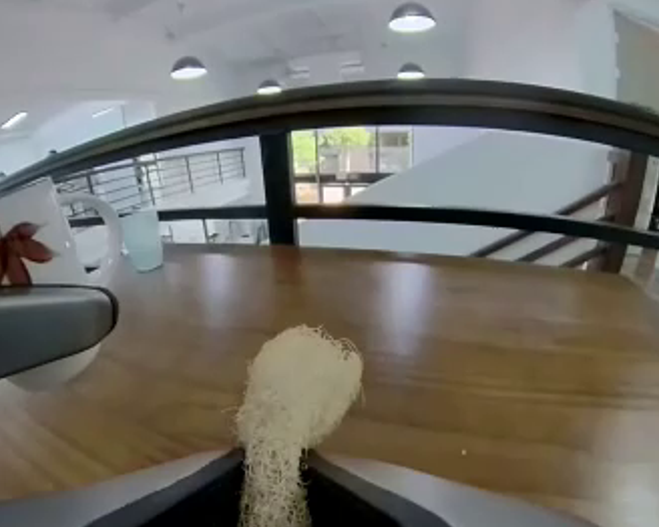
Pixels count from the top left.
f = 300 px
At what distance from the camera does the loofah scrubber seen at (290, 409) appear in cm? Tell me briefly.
Somewhere near 9.6 cm.

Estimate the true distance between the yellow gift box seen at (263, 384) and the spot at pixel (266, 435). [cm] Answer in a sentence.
I don't see a yellow gift box.

